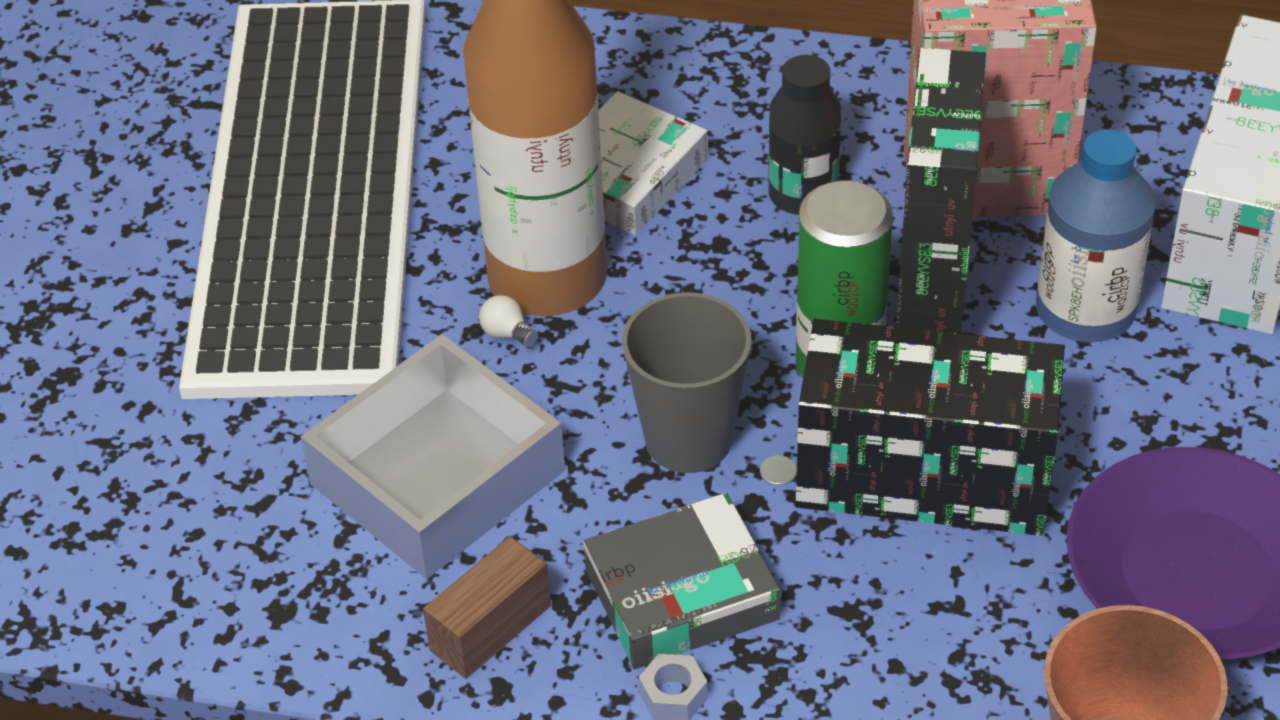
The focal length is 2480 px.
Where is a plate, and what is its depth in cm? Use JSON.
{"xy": [1185, 543], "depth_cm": 140.7}
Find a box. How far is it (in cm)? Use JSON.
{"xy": [940, 189], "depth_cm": 139.1}
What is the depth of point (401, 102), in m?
1.66
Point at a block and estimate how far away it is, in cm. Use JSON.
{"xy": [487, 607], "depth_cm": 134.4}
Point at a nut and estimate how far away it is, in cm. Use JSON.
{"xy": [673, 672], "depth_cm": 135.2}
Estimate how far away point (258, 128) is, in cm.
164.9
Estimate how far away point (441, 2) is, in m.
1.75
